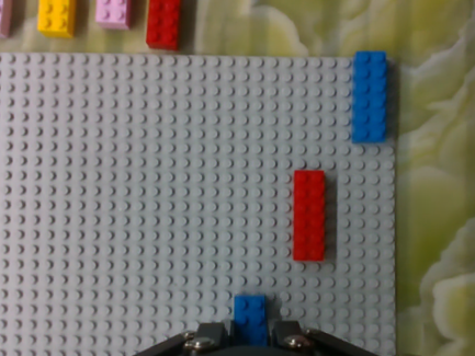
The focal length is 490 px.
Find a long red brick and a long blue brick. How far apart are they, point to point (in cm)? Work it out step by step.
Long red brick: at (309, 215), depth ≈ 25.7 cm
Long blue brick: at (369, 98), depth ≈ 26.0 cm
Difference in the image plane ≈ 6.9 cm
Depth difference = 26.0 - 25.7 = 0.3 cm
Total distance = √(difference in the image plane² + depth difference²) = √(6.9² + 0.3²) = 6.9 cm
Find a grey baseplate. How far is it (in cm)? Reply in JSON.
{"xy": [102, 208], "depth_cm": 26.8}
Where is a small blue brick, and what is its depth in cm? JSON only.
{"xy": [250, 318], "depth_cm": 25.3}
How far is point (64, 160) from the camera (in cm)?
26.7
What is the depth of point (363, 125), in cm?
26.0
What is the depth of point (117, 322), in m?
0.263
